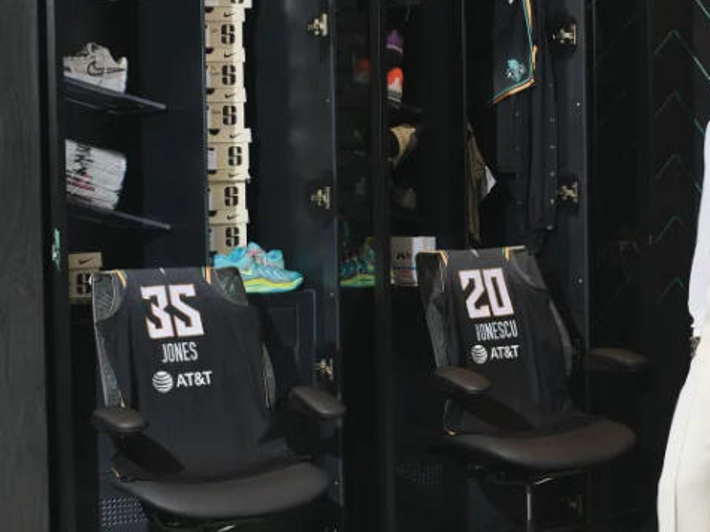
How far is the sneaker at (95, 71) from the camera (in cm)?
503.1
